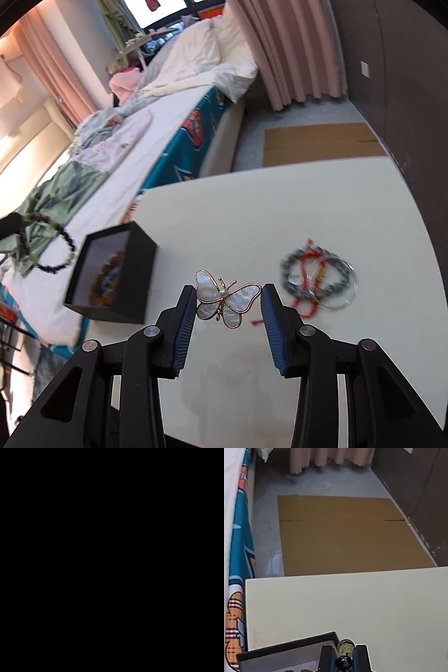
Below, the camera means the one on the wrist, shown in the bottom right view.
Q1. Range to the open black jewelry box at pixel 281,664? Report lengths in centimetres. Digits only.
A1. 24.7

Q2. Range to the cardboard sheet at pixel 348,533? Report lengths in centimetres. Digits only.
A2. 123.1

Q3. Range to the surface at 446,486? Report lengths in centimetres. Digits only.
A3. 107.4

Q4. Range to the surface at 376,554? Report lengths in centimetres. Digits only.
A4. 115.1

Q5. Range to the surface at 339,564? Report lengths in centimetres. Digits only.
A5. 106.9

